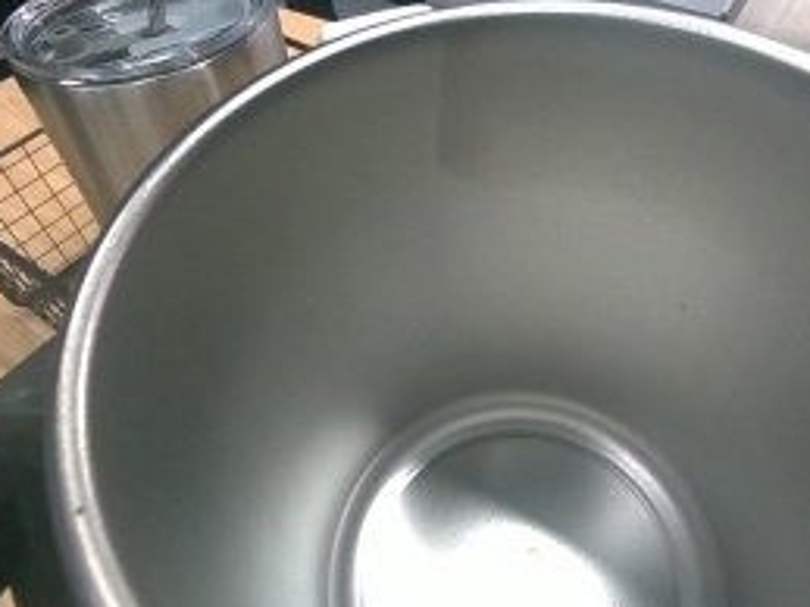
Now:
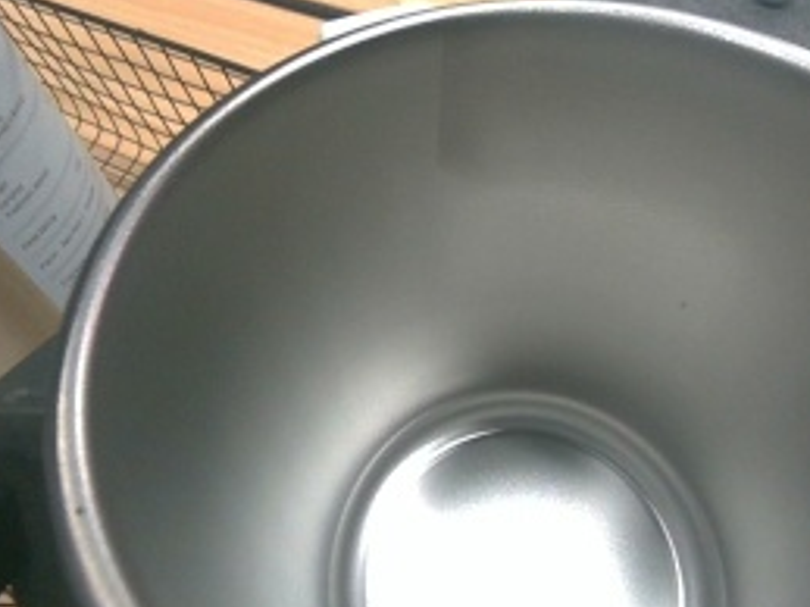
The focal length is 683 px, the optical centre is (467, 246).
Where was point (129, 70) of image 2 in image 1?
hidden
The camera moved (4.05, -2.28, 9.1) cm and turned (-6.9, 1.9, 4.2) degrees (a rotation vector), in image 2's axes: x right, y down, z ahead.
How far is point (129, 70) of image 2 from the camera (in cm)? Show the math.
Same point in image 1: hidden, so can't triangulate
Depth by eye ~ 34.2 cm
